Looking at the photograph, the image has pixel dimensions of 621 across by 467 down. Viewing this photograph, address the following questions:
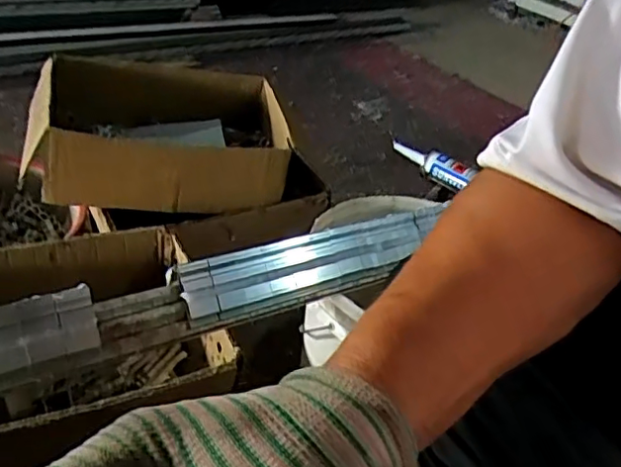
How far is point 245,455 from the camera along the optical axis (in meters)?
0.179

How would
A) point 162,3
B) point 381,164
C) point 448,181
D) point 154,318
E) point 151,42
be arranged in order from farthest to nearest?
point 162,3, point 151,42, point 381,164, point 448,181, point 154,318

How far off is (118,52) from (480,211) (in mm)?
2084

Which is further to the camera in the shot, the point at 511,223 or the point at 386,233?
the point at 386,233

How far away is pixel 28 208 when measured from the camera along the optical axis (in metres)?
1.045

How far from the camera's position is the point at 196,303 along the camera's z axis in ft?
1.836

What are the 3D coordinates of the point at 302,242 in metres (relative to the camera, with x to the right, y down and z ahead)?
(-0.009, 0.010, 0.618)

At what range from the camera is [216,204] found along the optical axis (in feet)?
3.350

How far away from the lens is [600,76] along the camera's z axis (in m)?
0.298

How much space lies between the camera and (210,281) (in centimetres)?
56.6

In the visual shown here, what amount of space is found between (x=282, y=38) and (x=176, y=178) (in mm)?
1640

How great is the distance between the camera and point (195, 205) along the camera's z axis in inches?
39.79

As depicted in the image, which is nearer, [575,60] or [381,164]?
[575,60]

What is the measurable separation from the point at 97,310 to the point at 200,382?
0.197 m

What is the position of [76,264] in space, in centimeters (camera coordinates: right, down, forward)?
(-32.3, 4.3, 83.7)

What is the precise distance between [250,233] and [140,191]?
19.4cm

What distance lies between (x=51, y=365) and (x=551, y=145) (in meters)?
0.415

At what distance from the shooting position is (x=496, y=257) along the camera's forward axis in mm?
288

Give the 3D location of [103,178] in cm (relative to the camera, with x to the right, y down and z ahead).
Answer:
(-31.4, -8.3, 92.0)

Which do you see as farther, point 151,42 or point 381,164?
point 151,42

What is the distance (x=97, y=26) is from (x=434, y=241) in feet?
7.185

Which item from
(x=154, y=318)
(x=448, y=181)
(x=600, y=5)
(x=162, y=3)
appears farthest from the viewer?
(x=162, y=3)

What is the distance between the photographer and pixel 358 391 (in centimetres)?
21.2
